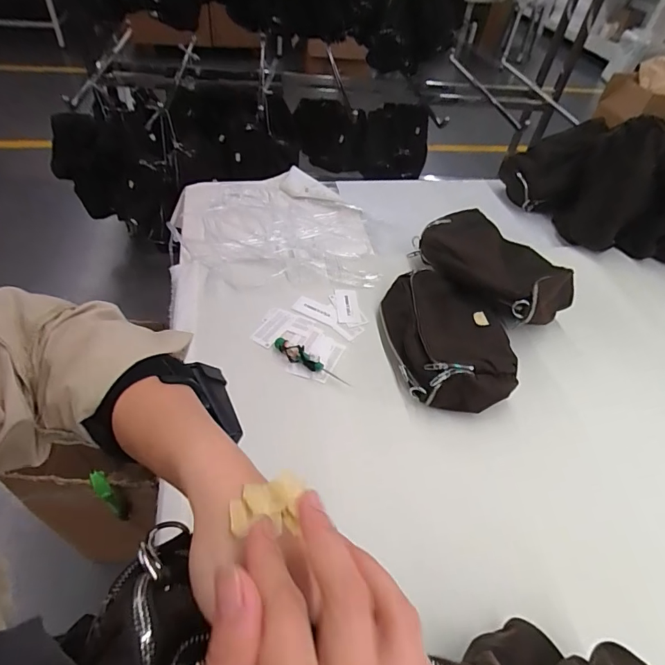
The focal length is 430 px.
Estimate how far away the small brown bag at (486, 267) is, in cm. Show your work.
Edge pixels: (429, 223), (564, 310)
Actual size ≈ 28.5 cm
Size in pixels = sqrt((564 - 429)^2 + (310 - 223)^2) = 161 px
Distance = focal length * actual size / size in pixels = 430 * 28.5 / 161 = 76.1 cm
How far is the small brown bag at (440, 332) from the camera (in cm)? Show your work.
Edge pixels: (413, 272), (478, 413)
Actual size ≈ 25.0 cm
Size in pixels = sqrt((478 - 413)^2 + (413 - 272)^2) = 155 px
Distance = focal length * actual size / size in pixels = 430 * 25.0 / 155 = 69.4 cm
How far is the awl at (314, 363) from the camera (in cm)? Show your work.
Edge pixels: (278, 351), (346, 382)
Actual size ≈ 11.3 cm
Size in pixels = sqrt((346 - 278)^2 + (382 - 351)^2) = 75 px
Distance = focal length * actual size / size in pixels = 430 * 11.3 / 75 = 64.8 cm
